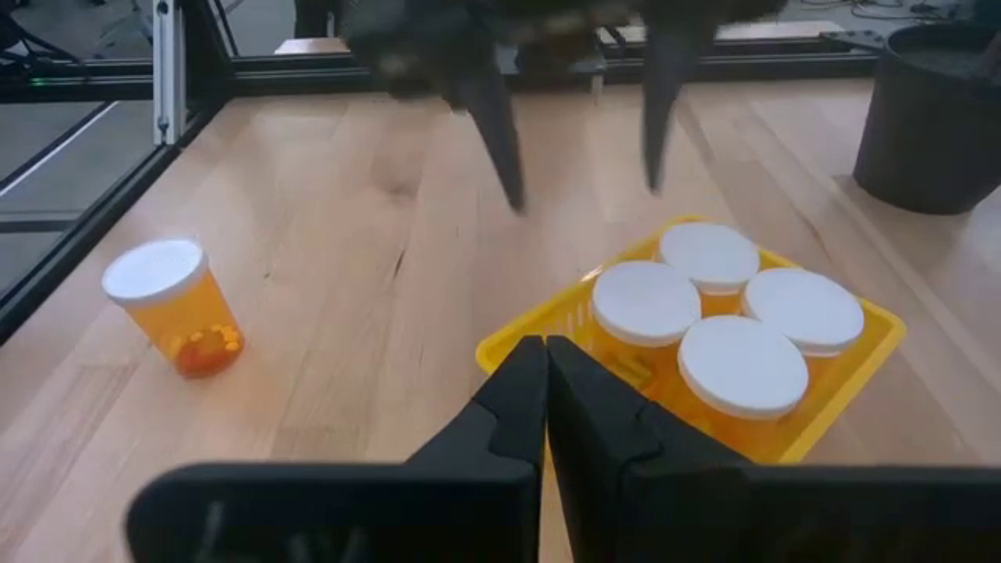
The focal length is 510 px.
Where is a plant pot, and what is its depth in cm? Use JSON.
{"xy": [929, 150], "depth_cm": 33.7}
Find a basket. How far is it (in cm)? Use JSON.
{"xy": [560, 318], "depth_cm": 23.9}
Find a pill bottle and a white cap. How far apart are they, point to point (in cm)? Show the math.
Pill bottle: at (158, 280), depth ≈ 24.3 cm
White cap: at (645, 297), depth ≈ 22.1 cm
Difference across the image ≈ 22.8 cm
Depth difference = 24.3 - 22.1 = 2.2 cm
Total distance = √(difference across the image² + depth difference²) = √(22.8² + 2.2²) = 22.9 cm
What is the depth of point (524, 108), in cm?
52.1
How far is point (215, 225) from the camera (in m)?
0.389
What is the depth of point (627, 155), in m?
0.445
